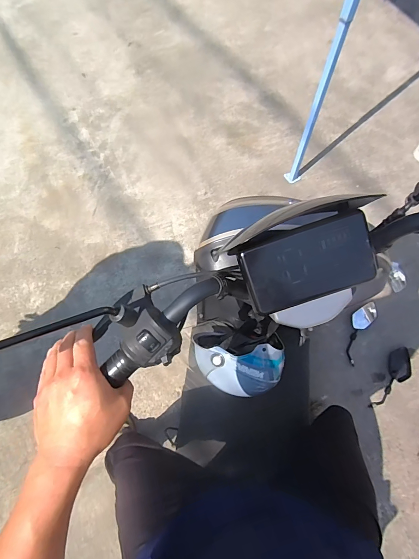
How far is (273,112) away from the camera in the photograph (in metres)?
1.568

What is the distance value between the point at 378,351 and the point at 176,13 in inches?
83.78

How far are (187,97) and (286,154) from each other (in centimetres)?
56.5

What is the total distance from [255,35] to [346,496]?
2141mm

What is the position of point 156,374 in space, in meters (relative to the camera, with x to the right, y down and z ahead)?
(-0.202, 0.362, 1.208)

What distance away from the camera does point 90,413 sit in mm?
329

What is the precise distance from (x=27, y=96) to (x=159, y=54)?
0.731 metres

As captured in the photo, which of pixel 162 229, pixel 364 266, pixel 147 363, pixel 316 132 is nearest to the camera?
pixel 147 363

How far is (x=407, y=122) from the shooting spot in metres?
1.555

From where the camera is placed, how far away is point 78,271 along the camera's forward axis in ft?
4.381

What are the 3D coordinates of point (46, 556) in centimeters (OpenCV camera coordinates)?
(-14.4, 24.4, 28.0)

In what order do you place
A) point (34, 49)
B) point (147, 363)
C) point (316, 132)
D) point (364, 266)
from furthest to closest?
1. point (34, 49)
2. point (316, 132)
3. point (364, 266)
4. point (147, 363)

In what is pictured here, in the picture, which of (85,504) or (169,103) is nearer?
(85,504)

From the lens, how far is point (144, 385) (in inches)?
47.11

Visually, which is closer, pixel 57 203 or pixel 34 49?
pixel 57 203

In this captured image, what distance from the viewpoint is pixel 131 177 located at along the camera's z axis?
1513 mm

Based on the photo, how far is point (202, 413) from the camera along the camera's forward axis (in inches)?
37.14

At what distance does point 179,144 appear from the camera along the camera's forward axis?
4.973ft

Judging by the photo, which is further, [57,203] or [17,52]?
[17,52]

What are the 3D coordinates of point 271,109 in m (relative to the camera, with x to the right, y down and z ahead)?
(0.306, -0.839, 1.569)

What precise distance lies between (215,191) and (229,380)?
0.950 metres

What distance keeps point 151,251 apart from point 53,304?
1.489 ft

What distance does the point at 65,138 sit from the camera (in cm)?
154.8
